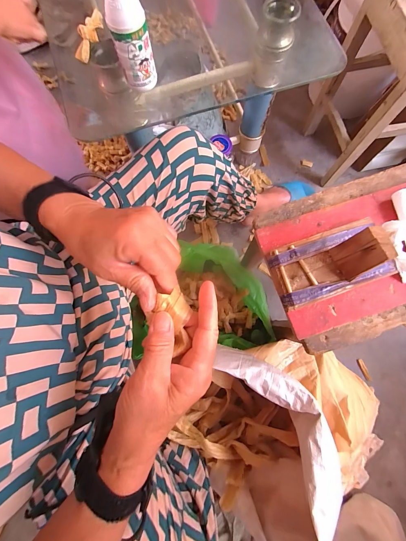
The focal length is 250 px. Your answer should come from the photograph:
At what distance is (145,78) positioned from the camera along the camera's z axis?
37.6 cm

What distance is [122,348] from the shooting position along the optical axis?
0.384m

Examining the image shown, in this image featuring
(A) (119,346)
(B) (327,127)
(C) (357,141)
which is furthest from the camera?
(B) (327,127)

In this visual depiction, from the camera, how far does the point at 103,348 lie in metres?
0.349

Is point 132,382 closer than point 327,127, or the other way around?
point 132,382

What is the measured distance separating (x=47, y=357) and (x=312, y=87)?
114.9cm

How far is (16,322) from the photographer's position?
0.795 feet

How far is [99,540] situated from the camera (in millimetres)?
198

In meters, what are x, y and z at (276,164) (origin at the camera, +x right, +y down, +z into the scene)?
(0.271, -0.395, 0.884)

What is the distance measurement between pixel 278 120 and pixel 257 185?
0.999ft

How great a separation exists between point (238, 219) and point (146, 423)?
58.6 centimetres

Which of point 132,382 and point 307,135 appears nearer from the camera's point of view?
point 132,382

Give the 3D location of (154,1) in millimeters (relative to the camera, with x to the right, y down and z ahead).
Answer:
(-188, -1047, 912)

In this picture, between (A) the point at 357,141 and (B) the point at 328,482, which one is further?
(A) the point at 357,141

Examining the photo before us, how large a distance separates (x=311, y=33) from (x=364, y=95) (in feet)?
1.809

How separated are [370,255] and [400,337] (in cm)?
67.0

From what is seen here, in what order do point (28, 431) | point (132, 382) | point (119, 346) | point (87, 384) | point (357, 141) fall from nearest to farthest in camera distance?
1. point (132, 382)
2. point (28, 431)
3. point (87, 384)
4. point (119, 346)
5. point (357, 141)

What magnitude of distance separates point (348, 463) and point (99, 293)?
20.08 inches

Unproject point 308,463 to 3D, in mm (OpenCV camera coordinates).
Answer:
(149, 269, 352)

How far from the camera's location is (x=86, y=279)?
36.2cm

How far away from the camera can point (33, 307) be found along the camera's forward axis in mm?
265

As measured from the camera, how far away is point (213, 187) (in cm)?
49.2

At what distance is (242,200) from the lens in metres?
0.636
